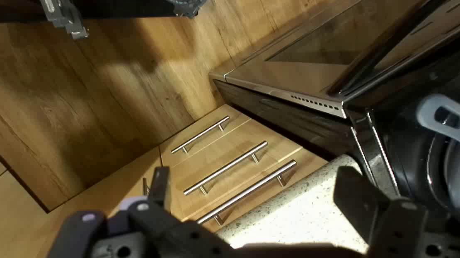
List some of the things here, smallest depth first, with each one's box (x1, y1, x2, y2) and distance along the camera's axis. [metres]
1. wooden drawer cabinet: [170, 119, 301, 220], 0.787 m
2. wooden drawer cabinet: [160, 105, 249, 167], 0.999 m

